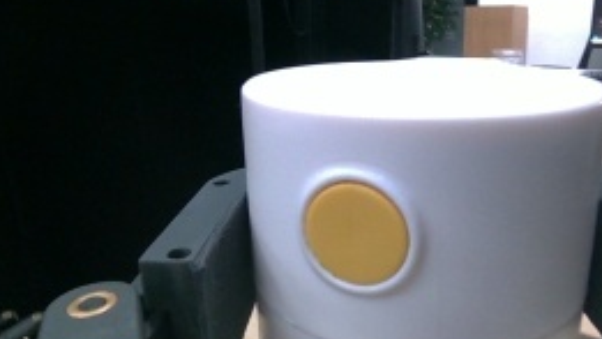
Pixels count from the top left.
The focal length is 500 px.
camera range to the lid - 6.6 cm.
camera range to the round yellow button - 6.7 cm.
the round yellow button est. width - 1.4 cm.
